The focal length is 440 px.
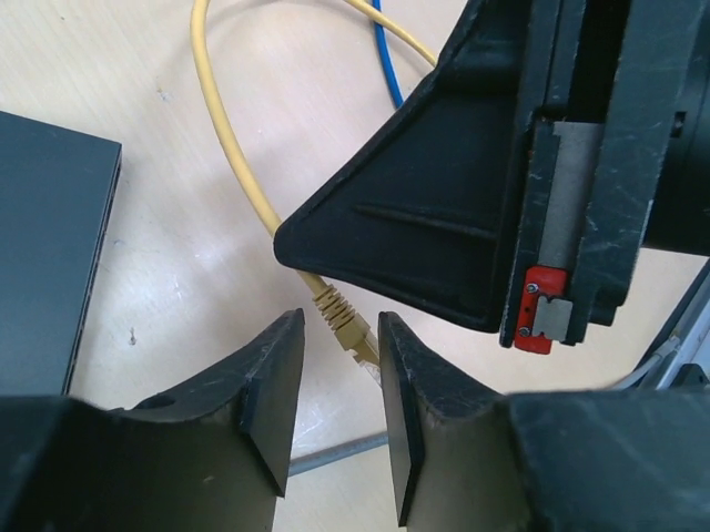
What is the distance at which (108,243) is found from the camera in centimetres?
20.0

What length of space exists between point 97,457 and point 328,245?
0.326 ft

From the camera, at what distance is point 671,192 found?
0.281 ft

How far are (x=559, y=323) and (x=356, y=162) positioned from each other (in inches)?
2.68

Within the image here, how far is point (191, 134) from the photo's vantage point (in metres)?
0.229

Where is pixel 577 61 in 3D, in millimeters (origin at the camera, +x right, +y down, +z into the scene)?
(43, -42, 85)

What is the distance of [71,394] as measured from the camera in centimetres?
18.2

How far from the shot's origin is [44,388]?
0.159 m

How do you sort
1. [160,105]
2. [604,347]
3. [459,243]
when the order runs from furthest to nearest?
[604,347]
[160,105]
[459,243]

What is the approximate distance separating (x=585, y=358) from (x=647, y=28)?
313 millimetres

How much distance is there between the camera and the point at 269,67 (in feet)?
0.848

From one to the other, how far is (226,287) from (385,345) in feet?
0.425

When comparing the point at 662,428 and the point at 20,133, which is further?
the point at 20,133

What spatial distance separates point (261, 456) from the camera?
0.275 feet

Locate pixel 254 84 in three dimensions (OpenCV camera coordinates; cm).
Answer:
(-6.0, -10.9, 25.2)

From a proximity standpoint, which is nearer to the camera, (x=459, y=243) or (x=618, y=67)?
(x=618, y=67)

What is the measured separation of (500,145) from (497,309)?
4.0 cm

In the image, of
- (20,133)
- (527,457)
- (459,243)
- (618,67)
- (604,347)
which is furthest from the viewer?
(604,347)

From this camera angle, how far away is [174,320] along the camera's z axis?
207 millimetres

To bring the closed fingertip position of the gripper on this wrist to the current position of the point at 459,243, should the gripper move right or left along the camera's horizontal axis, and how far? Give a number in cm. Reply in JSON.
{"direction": "right", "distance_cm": 3.2}

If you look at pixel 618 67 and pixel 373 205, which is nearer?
pixel 618 67

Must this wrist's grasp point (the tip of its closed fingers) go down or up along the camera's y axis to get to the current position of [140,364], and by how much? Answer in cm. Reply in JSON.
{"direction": "down", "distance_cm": 2.6}

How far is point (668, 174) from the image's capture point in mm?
84

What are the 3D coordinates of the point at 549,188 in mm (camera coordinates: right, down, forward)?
(37, -16, 85)

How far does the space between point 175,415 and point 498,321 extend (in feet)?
0.236

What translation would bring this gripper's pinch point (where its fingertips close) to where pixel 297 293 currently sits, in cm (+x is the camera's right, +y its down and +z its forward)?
(-2.7, -0.5, 8.9)

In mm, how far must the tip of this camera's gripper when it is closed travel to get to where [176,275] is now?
104
